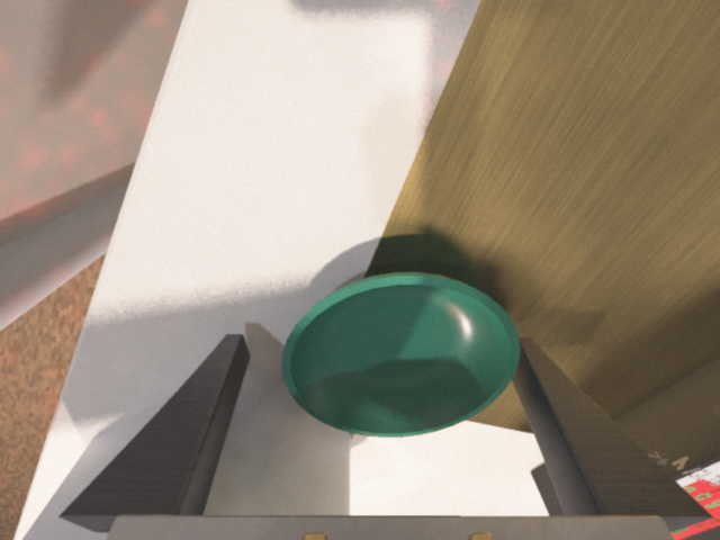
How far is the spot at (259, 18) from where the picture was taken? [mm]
73
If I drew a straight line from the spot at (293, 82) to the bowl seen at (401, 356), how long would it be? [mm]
101
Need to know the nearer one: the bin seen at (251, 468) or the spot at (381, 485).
bin seen at (251, 468)
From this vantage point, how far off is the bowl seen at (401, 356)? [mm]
128
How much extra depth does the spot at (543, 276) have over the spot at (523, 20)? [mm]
39
